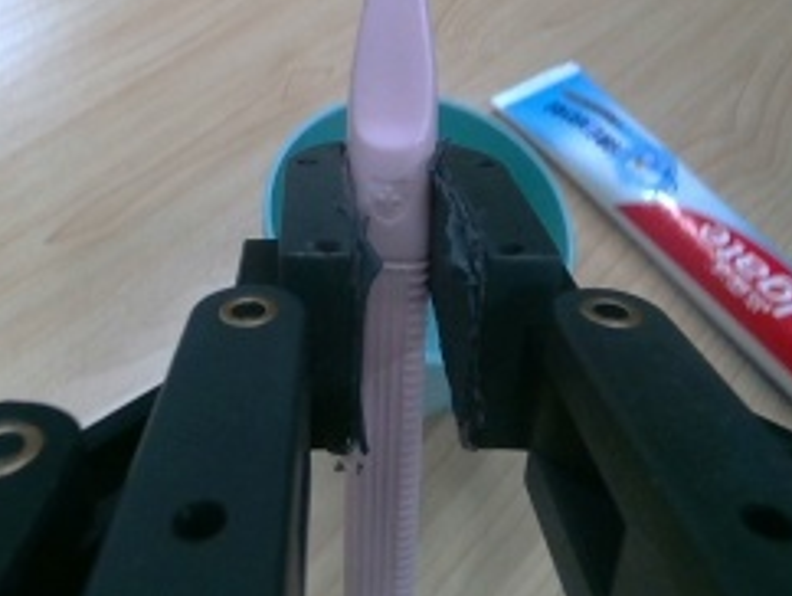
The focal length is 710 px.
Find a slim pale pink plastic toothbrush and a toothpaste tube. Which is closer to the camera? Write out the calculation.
Slim pale pink plastic toothbrush: pixel (394, 109), depth ≈ 9.2 cm
Toothpaste tube: pixel (790, 325), depth ≈ 27.4 cm
Depths: 9.2 < 27.4
Answer: slim pale pink plastic toothbrush
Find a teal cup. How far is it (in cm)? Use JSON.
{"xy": [472, 126], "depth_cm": 21.7}
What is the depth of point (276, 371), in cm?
6.7
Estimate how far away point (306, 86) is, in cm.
34.7
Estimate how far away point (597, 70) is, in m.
0.376
